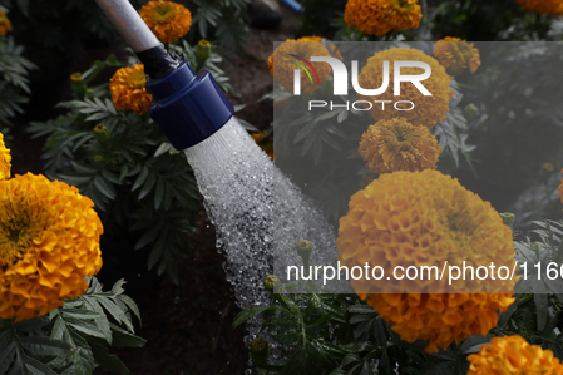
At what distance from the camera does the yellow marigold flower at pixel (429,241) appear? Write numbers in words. Twenty-five centimetres.
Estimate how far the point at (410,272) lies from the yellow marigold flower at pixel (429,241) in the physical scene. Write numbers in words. Two centimetres.
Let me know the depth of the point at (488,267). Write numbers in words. Twenty-five centimetres.
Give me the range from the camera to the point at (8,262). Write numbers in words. Twenty-four centimetres.
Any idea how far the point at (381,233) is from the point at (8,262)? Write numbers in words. Eighteen centimetres.
